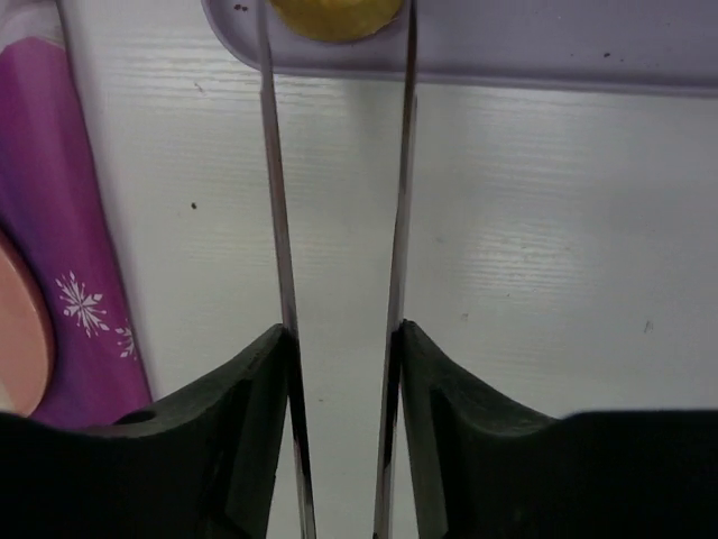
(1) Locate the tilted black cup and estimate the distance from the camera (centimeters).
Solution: Not in this picture
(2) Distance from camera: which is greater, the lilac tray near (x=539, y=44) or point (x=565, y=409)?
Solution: Point (x=565, y=409)
